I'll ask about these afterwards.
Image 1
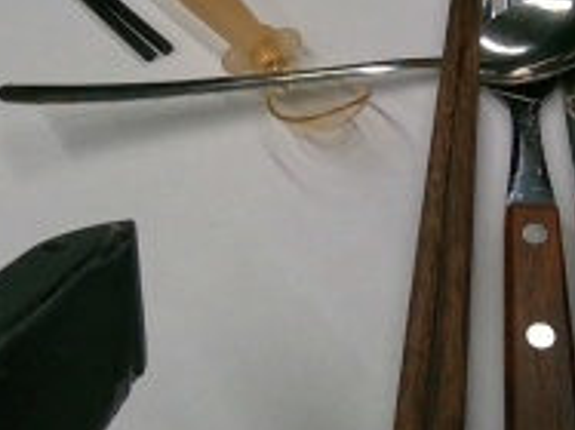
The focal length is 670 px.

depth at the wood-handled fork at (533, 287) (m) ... 0.140
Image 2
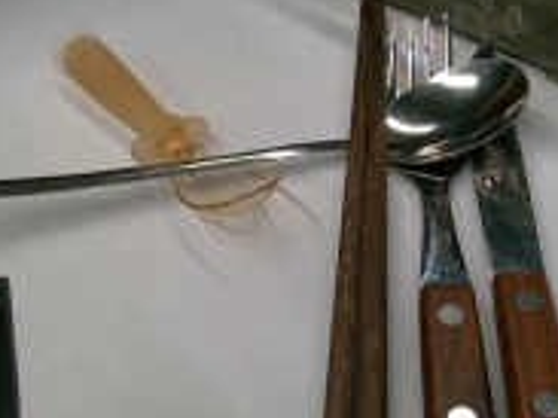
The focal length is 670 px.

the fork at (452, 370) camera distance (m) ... 0.142
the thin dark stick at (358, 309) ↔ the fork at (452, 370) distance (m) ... 0.028
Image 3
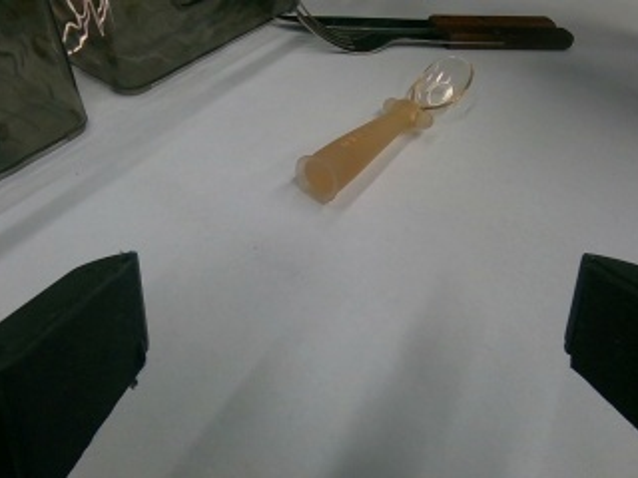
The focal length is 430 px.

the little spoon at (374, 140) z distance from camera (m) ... 0.194
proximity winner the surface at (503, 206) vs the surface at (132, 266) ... surface at (132, 266)
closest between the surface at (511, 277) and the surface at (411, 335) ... surface at (411, 335)
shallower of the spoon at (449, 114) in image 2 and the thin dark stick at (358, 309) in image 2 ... thin dark stick
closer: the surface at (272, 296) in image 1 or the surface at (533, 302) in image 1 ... surface at (533, 302) in image 1
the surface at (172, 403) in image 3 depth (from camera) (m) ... 0.122
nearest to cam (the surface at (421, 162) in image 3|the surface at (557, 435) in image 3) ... surface at (557, 435) in image 3
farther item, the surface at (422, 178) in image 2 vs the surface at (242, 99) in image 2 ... surface at (242, 99) in image 2
